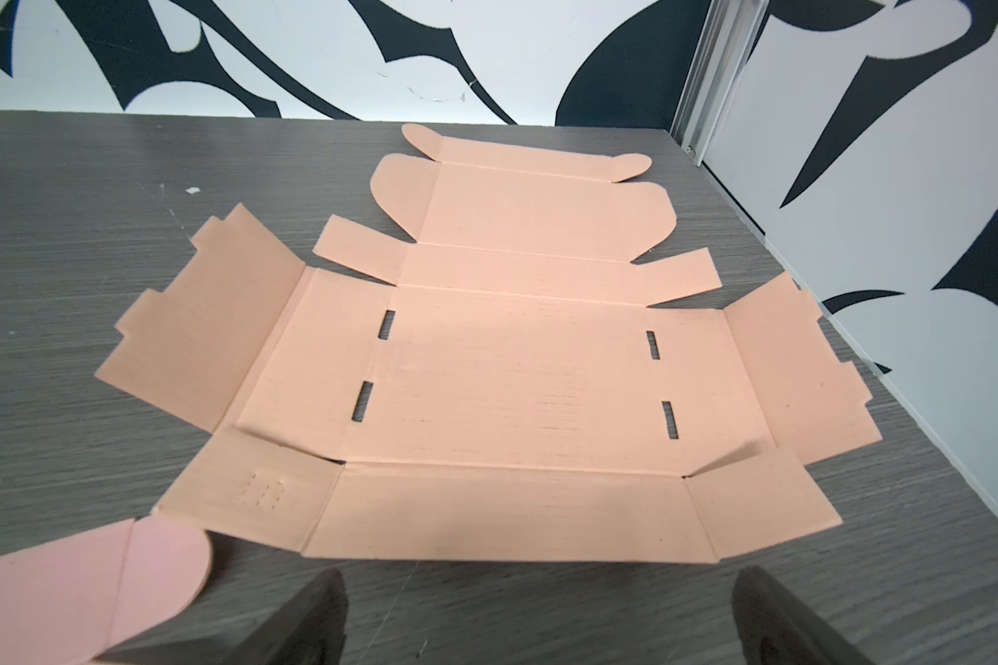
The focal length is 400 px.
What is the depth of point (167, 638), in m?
0.124
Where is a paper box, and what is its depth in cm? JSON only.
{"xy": [480, 410], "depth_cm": 18.4}
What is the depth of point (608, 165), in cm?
33.7
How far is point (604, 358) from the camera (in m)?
0.211
